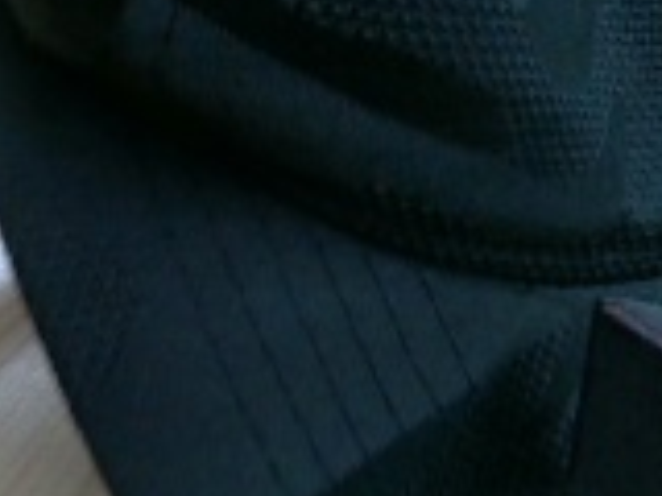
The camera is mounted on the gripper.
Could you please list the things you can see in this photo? Dark stitched fabric, dark mesh, a wood-like surface
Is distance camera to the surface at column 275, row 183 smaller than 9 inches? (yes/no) Yes
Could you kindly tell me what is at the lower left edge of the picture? A light brown, wood-like surface
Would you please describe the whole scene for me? This is a dim, blurry close-up of dark material with a mesh-like texture at the top and a smoother panel marked by parallel lines below. A thick, rounded edge curves across the upper part, and a dark angular shape stands at the lower right.
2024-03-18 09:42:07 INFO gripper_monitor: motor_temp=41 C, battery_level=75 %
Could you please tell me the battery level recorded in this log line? 75 %
